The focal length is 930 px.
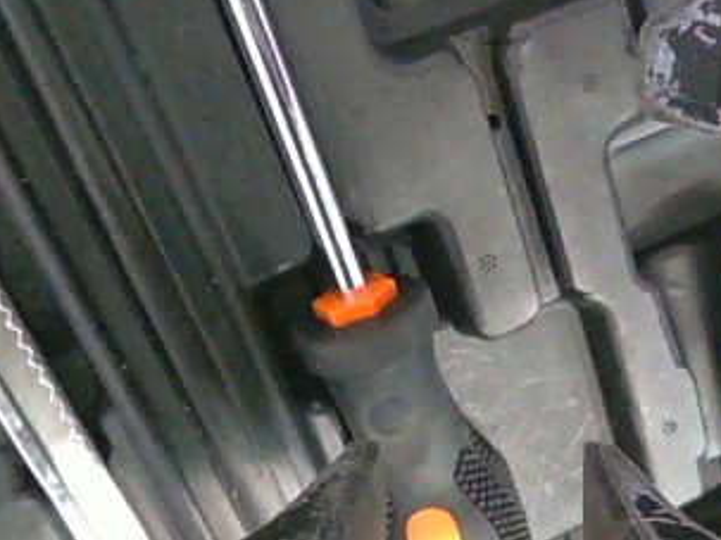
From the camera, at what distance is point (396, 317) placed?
15.7 cm

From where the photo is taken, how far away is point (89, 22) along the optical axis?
13.9 cm

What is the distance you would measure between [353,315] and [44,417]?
0.168 ft

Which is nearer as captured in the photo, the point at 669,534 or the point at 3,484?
the point at 669,534

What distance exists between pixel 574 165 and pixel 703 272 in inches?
1.50

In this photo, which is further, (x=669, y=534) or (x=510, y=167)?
(x=510, y=167)

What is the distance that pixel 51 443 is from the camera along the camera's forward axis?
0.154 metres

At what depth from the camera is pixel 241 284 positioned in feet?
0.505

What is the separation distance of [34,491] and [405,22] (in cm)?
9.8

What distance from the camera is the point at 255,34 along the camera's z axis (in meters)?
0.145

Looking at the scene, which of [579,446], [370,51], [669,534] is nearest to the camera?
[669,534]

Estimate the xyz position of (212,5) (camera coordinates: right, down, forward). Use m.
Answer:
(-0.021, -0.039, 0.146)

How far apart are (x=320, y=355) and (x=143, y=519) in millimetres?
42

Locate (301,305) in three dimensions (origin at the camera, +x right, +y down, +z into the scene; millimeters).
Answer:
(-10, 6, 160)

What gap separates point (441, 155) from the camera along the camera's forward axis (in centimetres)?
15.7

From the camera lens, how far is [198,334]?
0.152 metres

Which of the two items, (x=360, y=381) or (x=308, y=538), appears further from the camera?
(x=360, y=381)

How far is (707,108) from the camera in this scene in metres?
0.104

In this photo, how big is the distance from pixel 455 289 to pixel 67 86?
69 millimetres

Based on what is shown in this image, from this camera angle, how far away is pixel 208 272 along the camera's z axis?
0.150 m

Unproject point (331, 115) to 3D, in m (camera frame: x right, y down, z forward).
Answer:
(-0.004, -0.024, 0.153)

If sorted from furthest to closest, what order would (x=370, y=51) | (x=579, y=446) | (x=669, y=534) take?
(x=579, y=446) > (x=370, y=51) > (x=669, y=534)
